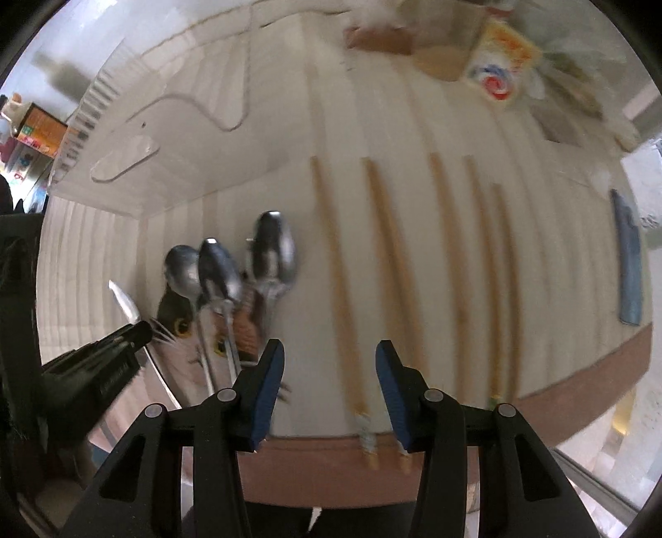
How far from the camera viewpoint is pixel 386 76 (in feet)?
0.563

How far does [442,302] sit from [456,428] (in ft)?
0.340

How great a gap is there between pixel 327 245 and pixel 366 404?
10.6 centimetres

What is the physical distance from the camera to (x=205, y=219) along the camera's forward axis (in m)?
0.174

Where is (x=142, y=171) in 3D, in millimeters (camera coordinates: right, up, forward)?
(-118, 70, 116)

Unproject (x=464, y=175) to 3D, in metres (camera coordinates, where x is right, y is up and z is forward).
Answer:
(0.098, 0.079, 0.157)

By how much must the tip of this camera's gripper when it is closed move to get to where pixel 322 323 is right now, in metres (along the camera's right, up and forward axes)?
(-0.006, 0.011, 0.028)

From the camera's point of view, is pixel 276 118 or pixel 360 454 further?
pixel 276 118

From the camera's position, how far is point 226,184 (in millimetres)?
175

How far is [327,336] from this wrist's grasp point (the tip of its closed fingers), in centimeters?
2.7

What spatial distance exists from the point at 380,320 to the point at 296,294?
5.5 centimetres

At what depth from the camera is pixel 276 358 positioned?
3.86 inches

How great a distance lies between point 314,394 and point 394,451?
0.071 meters

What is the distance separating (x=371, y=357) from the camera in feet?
0.497

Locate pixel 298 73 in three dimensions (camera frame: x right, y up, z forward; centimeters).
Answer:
(-3.0, 20.0, 18.1)

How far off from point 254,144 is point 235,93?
0.271 ft

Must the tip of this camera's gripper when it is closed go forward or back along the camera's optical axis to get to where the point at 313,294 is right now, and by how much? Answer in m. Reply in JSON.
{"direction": "forward", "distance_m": 0.030}

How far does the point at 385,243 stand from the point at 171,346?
0.176 metres

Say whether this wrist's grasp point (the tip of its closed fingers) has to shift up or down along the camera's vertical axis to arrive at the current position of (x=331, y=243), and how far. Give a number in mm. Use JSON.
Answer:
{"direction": "up", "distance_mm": 61}

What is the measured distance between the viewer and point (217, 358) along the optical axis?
0.161 m

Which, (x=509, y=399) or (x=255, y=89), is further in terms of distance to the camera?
(x=255, y=89)

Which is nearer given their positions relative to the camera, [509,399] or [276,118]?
[509,399]

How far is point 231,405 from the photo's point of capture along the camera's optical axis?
6.8 cm

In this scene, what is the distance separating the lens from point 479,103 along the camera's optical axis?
0.526ft

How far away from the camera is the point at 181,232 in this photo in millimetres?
176
